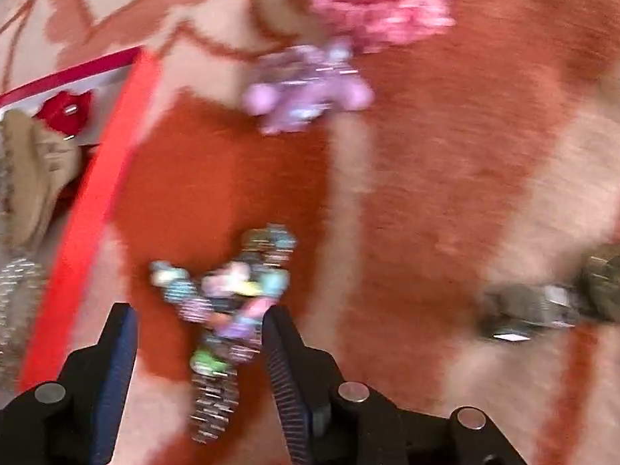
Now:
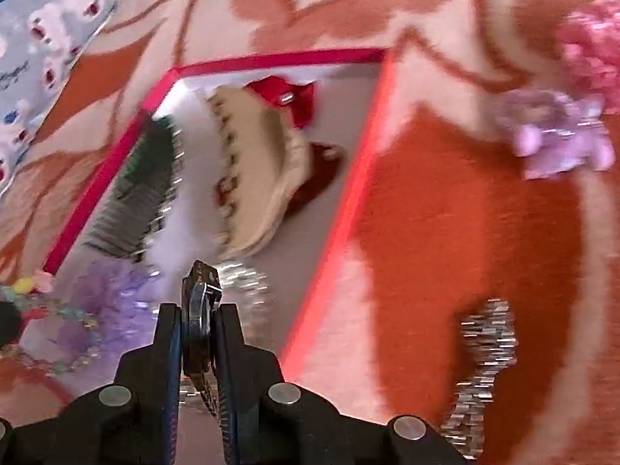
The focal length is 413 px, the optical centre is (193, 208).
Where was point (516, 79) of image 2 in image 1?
[281, 44]
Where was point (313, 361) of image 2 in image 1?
[82, 333]
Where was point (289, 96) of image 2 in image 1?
[73, 107]
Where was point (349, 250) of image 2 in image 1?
[107, 233]
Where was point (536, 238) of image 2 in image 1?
[282, 191]
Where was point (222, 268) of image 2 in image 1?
[13, 265]
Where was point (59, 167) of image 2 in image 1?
out of view
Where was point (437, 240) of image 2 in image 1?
[183, 210]
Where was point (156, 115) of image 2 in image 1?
out of view
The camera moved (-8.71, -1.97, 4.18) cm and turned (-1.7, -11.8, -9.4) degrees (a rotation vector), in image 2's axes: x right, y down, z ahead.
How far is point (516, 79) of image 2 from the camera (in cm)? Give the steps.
Same point in image 1: (281, 44)
Lens distortion: too large to triangulate
Depth ≈ 20.9 cm
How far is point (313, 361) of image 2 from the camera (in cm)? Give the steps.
Same point in image 1: (82, 333)
Lens distortion: too large to triangulate
Depth ≈ 19.1 cm
